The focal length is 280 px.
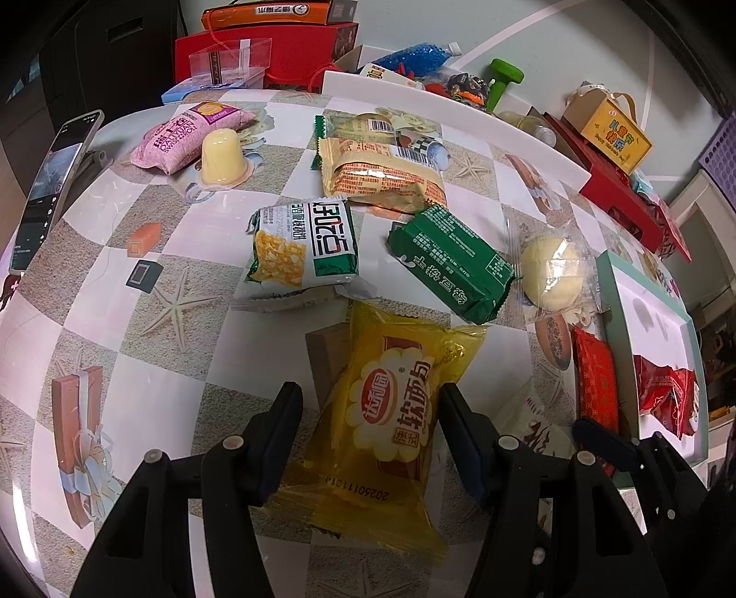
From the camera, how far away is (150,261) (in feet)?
0.444

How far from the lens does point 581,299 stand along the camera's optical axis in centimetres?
18.1

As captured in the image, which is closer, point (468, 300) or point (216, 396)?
point (216, 396)

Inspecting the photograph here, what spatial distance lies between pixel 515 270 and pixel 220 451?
0.705 feet

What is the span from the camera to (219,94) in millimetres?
210

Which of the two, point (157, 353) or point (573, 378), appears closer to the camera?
point (157, 353)

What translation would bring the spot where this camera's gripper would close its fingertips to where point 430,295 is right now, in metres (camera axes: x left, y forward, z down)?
(-0.038, 0.034, -0.047)

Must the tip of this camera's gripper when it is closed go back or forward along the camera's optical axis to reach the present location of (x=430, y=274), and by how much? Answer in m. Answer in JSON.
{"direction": "forward", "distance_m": 0.028}

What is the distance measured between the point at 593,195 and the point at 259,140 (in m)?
0.525

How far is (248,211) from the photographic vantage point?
0.165 meters

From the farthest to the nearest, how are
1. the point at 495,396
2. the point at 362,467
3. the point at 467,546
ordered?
1. the point at 495,396
2. the point at 467,546
3. the point at 362,467

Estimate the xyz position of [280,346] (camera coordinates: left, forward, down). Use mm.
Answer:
(41, 132, 15)

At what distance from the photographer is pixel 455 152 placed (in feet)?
0.782

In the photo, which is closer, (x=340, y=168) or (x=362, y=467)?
(x=362, y=467)

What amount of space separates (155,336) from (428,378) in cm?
13.6

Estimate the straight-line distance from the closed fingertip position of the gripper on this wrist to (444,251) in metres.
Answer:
0.086

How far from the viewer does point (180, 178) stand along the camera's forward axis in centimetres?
16.9

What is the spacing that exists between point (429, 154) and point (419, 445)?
0.246m

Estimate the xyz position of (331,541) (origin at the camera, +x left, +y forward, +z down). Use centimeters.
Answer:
(1.5, 9.7, 10.1)

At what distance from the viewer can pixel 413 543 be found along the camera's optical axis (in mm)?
78

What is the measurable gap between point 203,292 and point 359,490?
124 mm

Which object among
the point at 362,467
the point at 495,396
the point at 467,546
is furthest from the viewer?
the point at 495,396

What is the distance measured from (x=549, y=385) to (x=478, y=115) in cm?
31.5

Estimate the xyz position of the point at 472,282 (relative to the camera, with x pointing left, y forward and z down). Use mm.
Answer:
(-58, 146, -19)

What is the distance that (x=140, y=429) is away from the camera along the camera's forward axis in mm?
97

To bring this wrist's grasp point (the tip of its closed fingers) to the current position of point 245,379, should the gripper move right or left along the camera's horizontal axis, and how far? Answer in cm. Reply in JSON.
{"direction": "left", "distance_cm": 5.6}

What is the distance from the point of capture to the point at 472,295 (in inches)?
5.79
